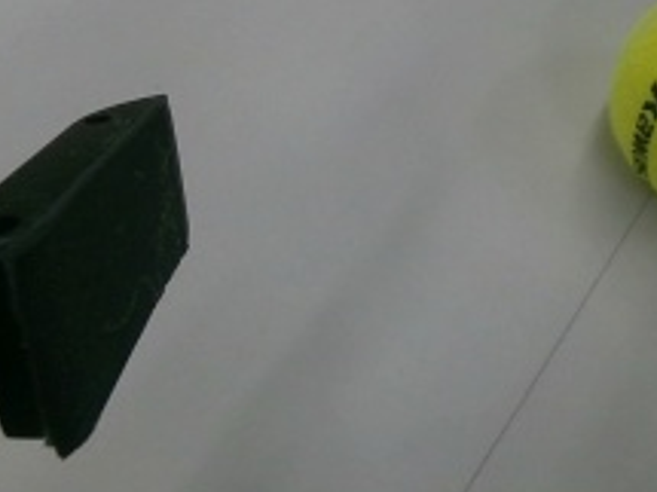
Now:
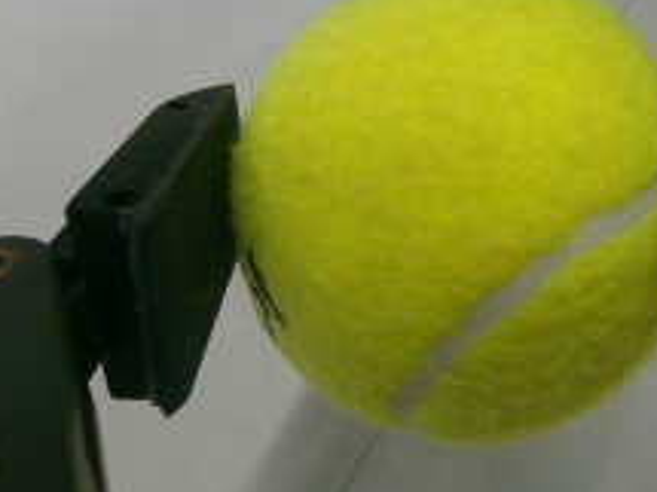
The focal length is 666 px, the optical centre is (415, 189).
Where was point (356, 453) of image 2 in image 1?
[551, 341]
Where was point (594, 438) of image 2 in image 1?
out of view
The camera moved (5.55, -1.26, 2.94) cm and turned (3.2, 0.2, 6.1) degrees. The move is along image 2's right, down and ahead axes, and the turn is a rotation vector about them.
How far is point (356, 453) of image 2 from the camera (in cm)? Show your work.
In image 1: (551, 341)
Lens distortion: small
With the camera's turn undone = (551, 341) rotated by (-3.2, -0.2, -6.1) degrees = (568, 365)
Shift in x = 568 - 356 = 212 px
Pixels from centre = 568 - 415 = 153 px
Depth = (focal length × move right - pixels from centre × move ahead) / shift = (666 × 5.55 - 153 × 2.94) / 212 = (3696.3 - 449.82) / 212 = 3246.48 / 212 = 15.3 cm
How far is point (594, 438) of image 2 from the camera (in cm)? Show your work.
In image 1: out of view, so can't triangulate
Estimated depth ≈ 16.0 cm
